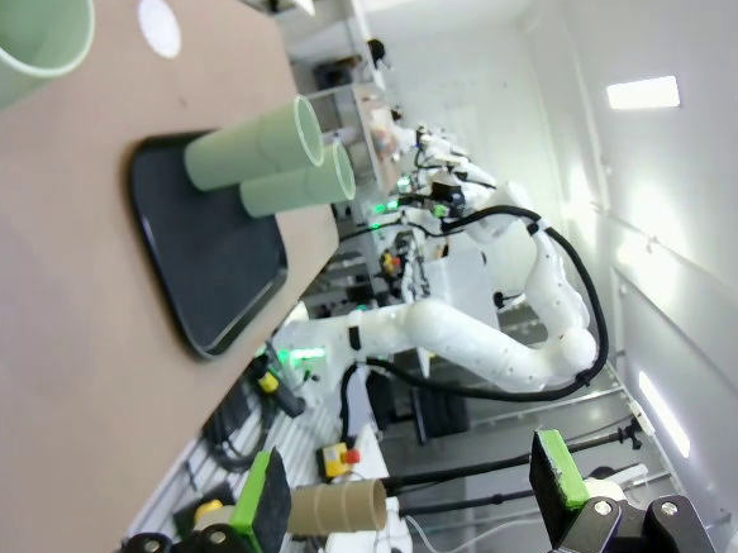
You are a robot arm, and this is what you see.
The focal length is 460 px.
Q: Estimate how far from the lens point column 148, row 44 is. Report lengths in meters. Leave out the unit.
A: 0.48
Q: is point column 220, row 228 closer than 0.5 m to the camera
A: No
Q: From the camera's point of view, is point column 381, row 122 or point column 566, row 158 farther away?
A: point column 566, row 158
